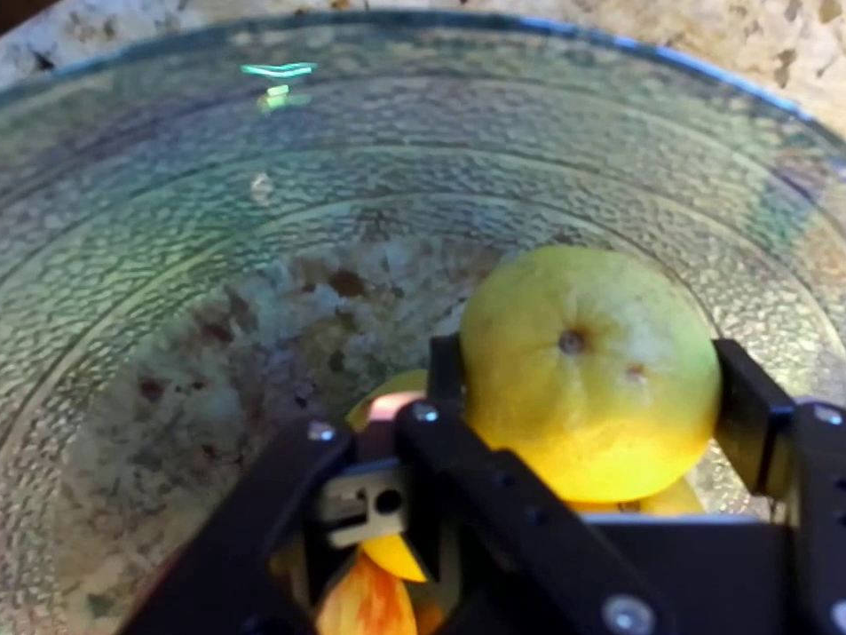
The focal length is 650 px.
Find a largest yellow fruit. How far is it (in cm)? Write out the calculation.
Position in the image: (591, 365)
Opposite edges: (466, 373), (719, 373)
Span in the image = 719 - 466 = 253 px
Actual span ≈ 5.7 cm
Depth = focal length · actual span / span in the image = 650 · 5.7 / 253 = 14.6 cm
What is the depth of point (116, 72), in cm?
9.1
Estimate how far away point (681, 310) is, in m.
0.150
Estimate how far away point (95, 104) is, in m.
0.096
